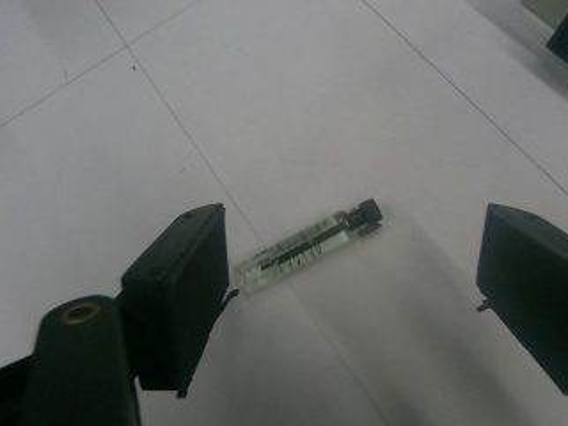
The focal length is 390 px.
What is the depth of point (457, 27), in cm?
15.3
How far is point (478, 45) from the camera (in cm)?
14.9
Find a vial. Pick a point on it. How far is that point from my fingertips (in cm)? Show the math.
Where the fingertips would meet: at (347, 235), depth ≈ 11.2 cm
Vial: at (284, 258), depth ≈ 12.9 cm
Forward = object depth − fingertip depth = 12.9 − 11.2 = 1.7 cm
Right of the fingertips ≈ -2.0 cm
Down from the fingertips ≈ 0.9 cm
Straight-line distance = √(forward² + right² + down²) = √(1.7² + (-2.0)² + 0.9²) = 2.8 cm
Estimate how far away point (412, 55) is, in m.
0.151
